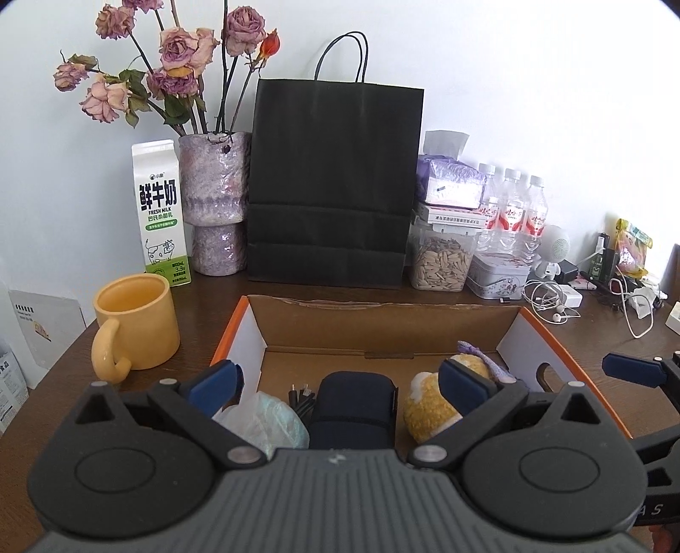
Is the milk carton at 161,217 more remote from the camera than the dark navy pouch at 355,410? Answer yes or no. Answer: yes
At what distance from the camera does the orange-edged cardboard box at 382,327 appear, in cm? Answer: 34.0 cm
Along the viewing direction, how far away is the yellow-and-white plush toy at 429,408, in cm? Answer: 21.3 cm
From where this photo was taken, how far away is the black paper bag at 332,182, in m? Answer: 0.455 m
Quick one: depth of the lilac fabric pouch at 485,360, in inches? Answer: 10.0 in
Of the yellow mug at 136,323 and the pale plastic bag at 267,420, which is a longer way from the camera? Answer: the yellow mug
